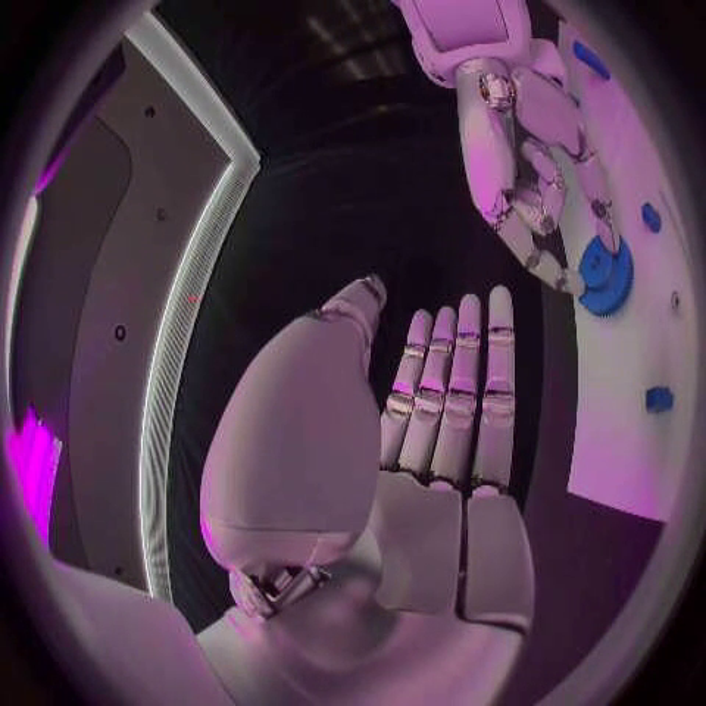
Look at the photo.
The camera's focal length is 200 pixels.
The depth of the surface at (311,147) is 107.9 centimeters.
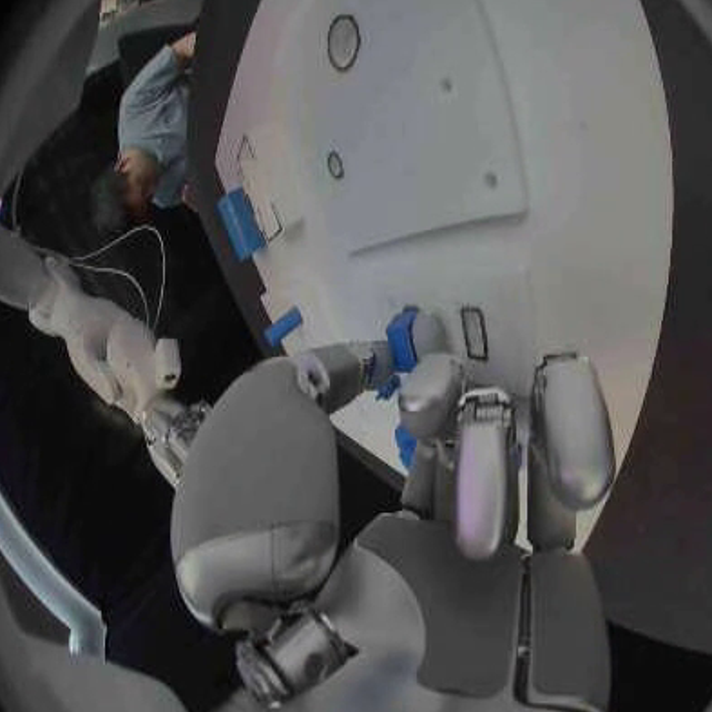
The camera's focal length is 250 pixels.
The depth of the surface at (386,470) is 36.3 centimeters.
